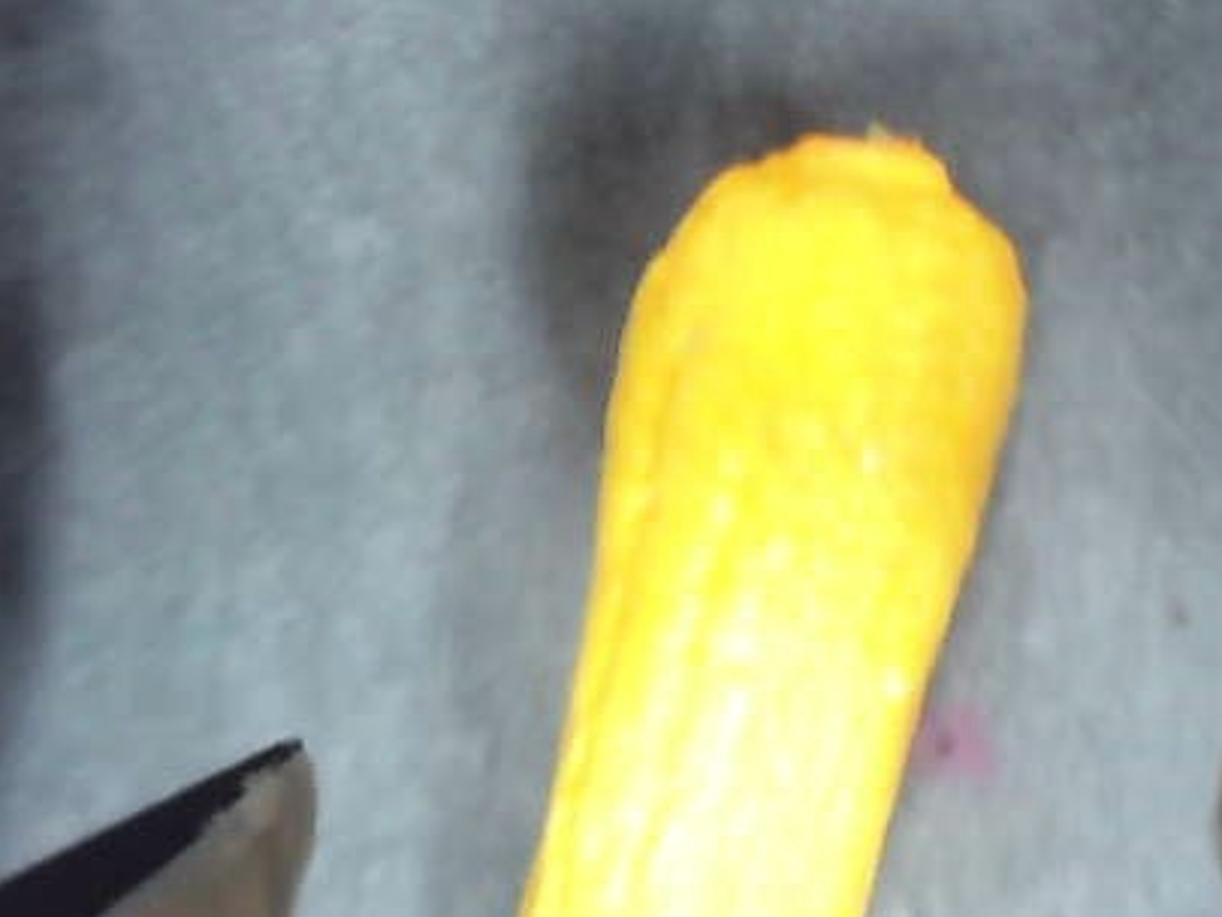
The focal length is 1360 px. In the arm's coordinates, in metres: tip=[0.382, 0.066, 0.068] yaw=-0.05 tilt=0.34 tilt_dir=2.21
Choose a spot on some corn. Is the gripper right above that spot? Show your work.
Corn: pixel (798, 553)
Where the gripper would land: (832, 791)
Error right in the image ~ -0.004 m
Error up in the image ~ 0.025 m
Image right, in the arm's axes = (cos(yaw), sin(yaw)) = (cos(-0.05), sin(-0.05)) = (0.999, -0.050)
Image up, in the arm's axes = (-sin(yaw), cos(yaw)) = (0.050, 0.999)
Move = error right * image right + error up * image up = -0.004 * (0.999, -0.050) + 0.025 * (0.050, 0.999) = (-0.003, 0.025) m
New position = tip + move = (0.382, 0.066) + (-0.003, 0.025) = (0.379, 0.091) m
Distance to move = sqrt((-0.003)**2 + 0.025**2) = 0.025 m
Lined up (within 0.02 m)? 0.025 >= 0.02, so no
